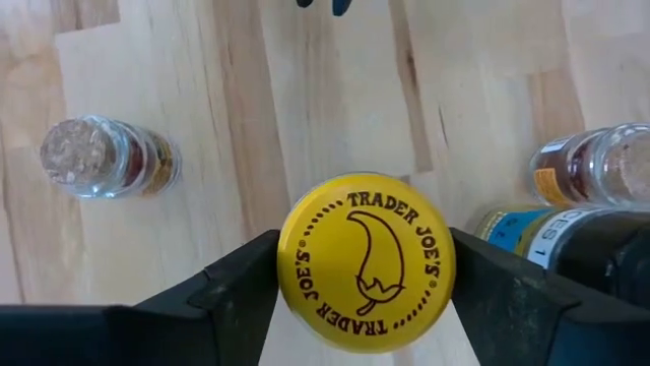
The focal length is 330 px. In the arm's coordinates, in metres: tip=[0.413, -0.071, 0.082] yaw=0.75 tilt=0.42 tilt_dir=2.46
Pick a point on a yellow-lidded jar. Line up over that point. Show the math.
Yellow-lidded jar: at (367, 261)
Where the gripper would land: (357, 243)
Error right in the picture ≈ 0.002 m
Error up in the picture ≈ -0.002 m
Picture right, in the arm's axes = (cos(yaw), sin(yaw)) = (cos(0.75), sin(0.75)) = (0.732, 0.682)
Picture up, in the arm's axes = (-sin(yaw), cos(yaw)) = (-0.682, 0.732)
Move = error right × picture right + error up × picture up = 0.002 × (0.732, 0.682) + (-0.002) × (-0.682, 0.732) = (0.003, 0.000) m
New position = tip + move = (0.413, -0.071) + (0.003, 0.000) = (0.416, -0.071) m
Distance to move = √(0.003² + 0.000²) = 0.003 m
Lined up before the move (within 0.02 m)? 0.003 < 0.02, so yes
